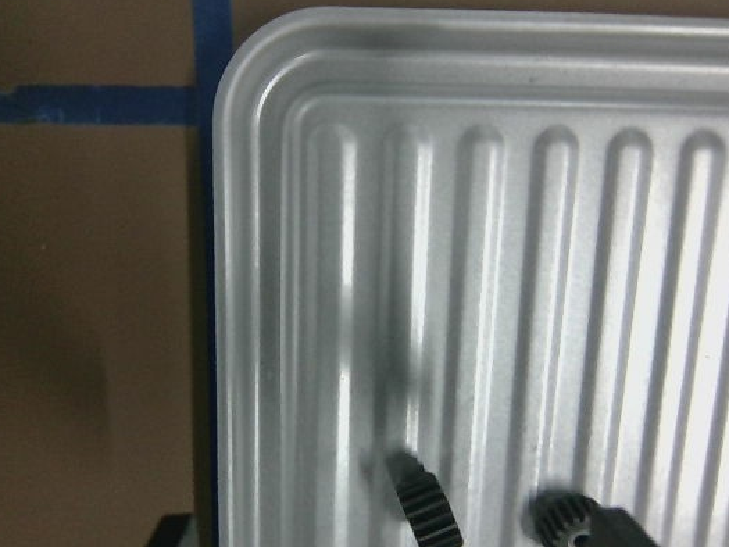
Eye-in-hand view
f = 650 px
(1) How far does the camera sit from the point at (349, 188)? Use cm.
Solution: Roughly 17.5 centimetres from the viewpoint.
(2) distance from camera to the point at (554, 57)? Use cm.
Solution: Roughly 17.1 centimetres.
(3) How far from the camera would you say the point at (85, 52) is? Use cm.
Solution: 16.5 centimetres, roughly.
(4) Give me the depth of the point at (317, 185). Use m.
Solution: That's 0.174 metres.
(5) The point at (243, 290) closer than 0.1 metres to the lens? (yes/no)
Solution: No
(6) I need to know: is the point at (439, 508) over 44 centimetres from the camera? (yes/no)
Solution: No
